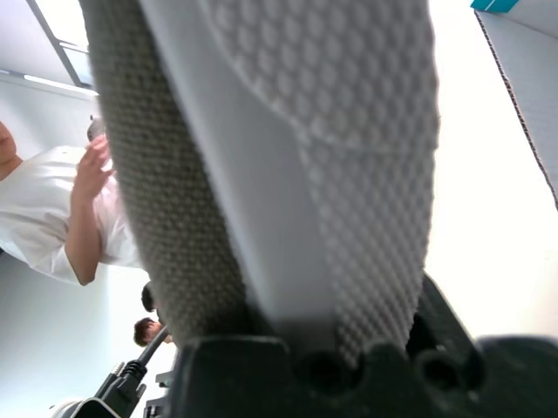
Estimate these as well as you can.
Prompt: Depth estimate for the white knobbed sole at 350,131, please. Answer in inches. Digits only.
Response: 2.2

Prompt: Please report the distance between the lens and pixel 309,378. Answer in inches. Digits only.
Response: 2.3

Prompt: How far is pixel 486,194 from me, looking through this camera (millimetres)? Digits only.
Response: 230

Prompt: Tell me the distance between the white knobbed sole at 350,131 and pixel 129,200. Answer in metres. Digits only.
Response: 0.045

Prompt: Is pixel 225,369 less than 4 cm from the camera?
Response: no

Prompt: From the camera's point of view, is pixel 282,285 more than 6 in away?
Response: no

